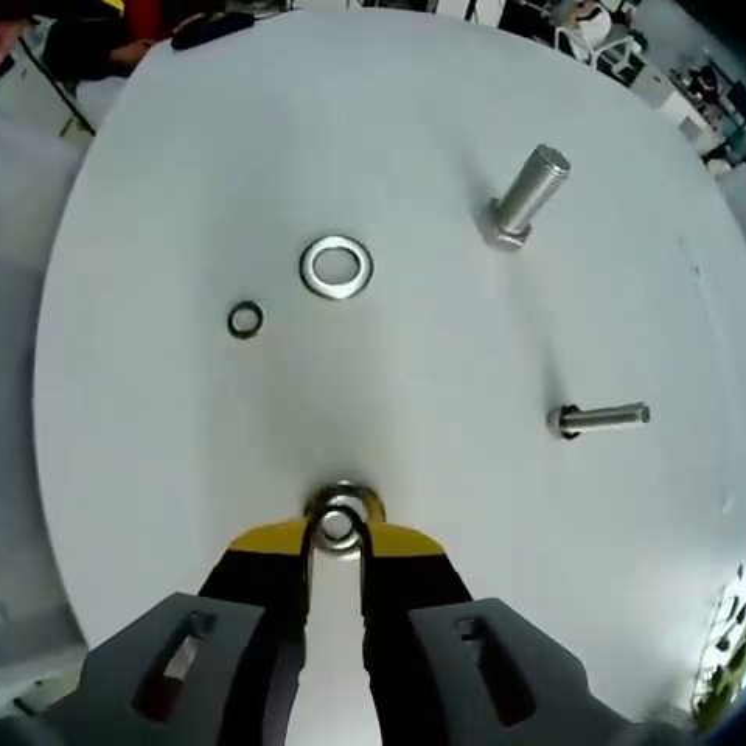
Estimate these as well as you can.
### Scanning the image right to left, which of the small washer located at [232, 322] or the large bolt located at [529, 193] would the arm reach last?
the small washer

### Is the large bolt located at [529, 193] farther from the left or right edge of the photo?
left

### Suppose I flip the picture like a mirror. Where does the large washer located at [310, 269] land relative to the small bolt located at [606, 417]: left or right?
right

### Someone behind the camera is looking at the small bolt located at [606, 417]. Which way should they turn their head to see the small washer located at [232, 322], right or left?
left

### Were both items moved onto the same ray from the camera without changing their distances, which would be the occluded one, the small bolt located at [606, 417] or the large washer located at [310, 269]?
the large washer

